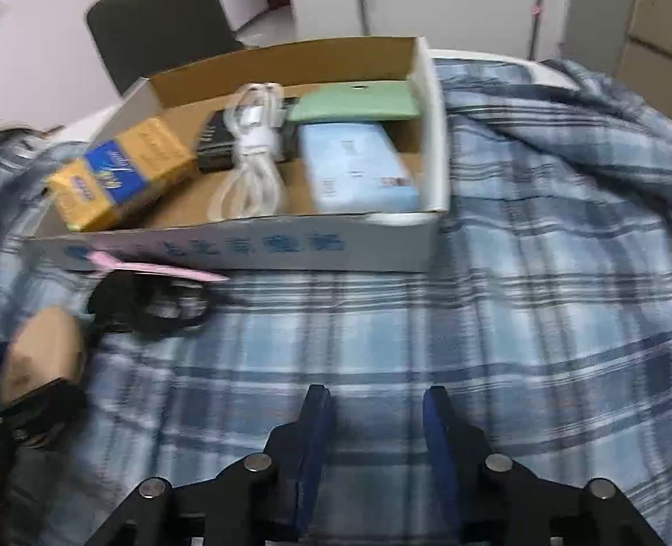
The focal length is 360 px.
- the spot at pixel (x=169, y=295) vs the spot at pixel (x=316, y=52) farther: spot at pixel (x=316, y=52)
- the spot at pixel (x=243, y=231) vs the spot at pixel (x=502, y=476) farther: spot at pixel (x=243, y=231)
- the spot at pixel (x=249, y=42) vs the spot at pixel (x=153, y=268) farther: spot at pixel (x=249, y=42)
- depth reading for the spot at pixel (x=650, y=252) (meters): 0.137
